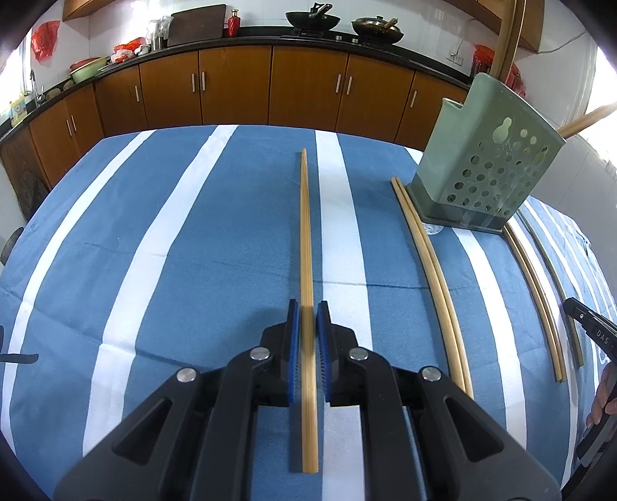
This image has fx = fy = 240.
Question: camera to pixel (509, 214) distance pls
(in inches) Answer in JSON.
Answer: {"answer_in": 7.5}

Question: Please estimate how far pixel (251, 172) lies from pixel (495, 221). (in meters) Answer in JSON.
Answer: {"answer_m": 0.263}

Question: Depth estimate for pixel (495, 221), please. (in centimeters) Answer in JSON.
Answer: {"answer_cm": 19.9}

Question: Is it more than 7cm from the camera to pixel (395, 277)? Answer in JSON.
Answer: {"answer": true}

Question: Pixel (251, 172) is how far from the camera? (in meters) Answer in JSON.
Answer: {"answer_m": 0.211}

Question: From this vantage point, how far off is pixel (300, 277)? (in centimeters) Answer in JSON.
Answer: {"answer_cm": 14.2}

